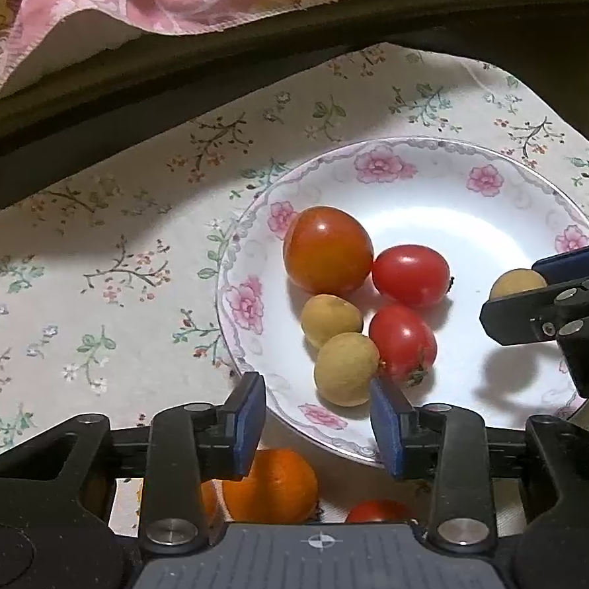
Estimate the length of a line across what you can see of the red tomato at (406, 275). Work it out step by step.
Actual size: about 3.5 cm
Opposite edges: (373, 275), (450, 275)
Size in pixels = 450 - 373 = 77 px
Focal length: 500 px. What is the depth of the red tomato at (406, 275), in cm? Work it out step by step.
Depth = focal length * actual size / size in pixels = 500 * 3.5 / 77 = 22.7 cm
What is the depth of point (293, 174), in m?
0.258
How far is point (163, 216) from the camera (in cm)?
29.5
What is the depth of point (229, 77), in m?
0.302
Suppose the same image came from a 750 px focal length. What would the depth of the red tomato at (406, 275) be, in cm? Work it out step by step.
Depth = focal length * actual size / size in pixels = 750 * 3.5 / 77 = 34.1 cm
